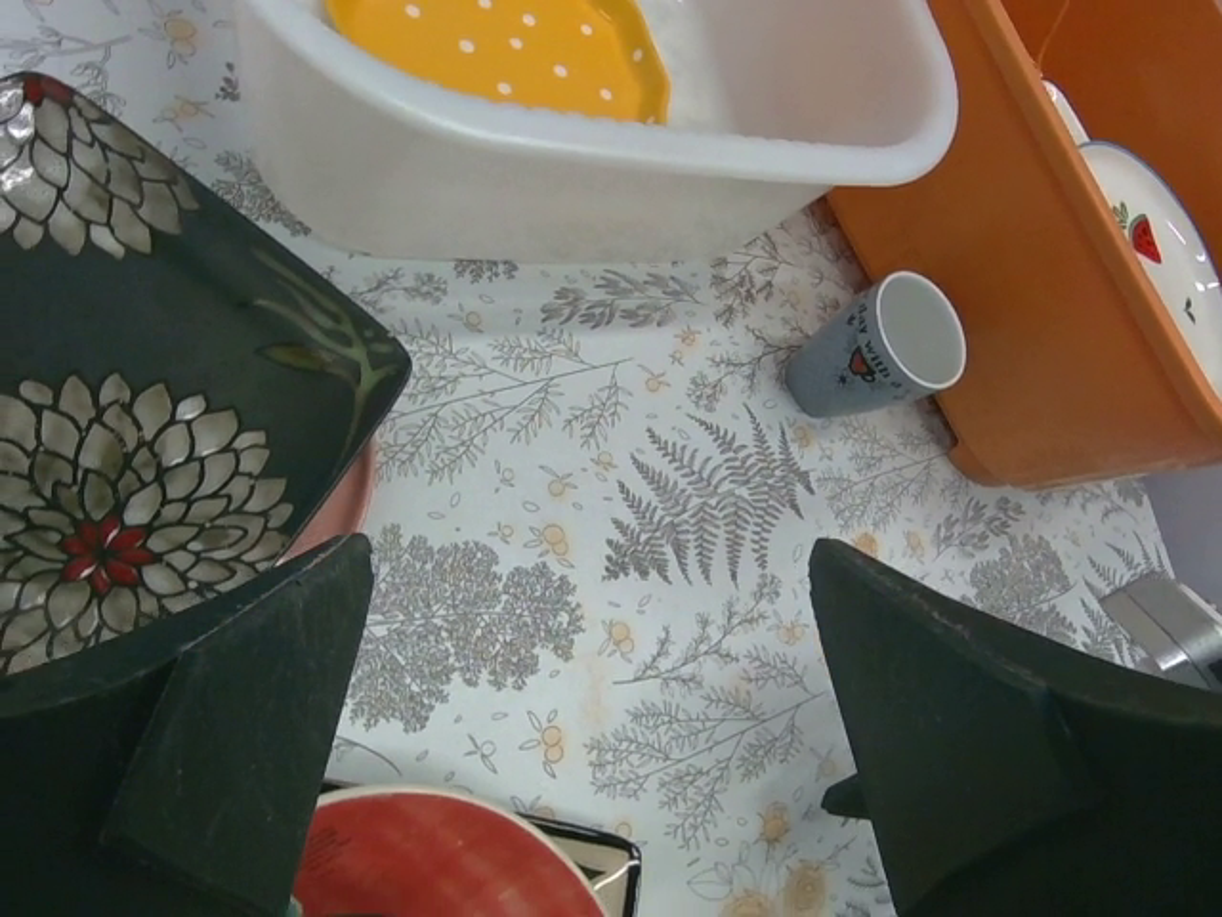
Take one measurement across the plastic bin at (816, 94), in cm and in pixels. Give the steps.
Physical size ≈ 31.4 cm
Edge pixels: (252, 130), (953, 130)
Apparent size = 953 - 252 = 701 px
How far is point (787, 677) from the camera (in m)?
0.418
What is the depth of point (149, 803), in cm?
7.8
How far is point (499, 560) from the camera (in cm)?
36.1
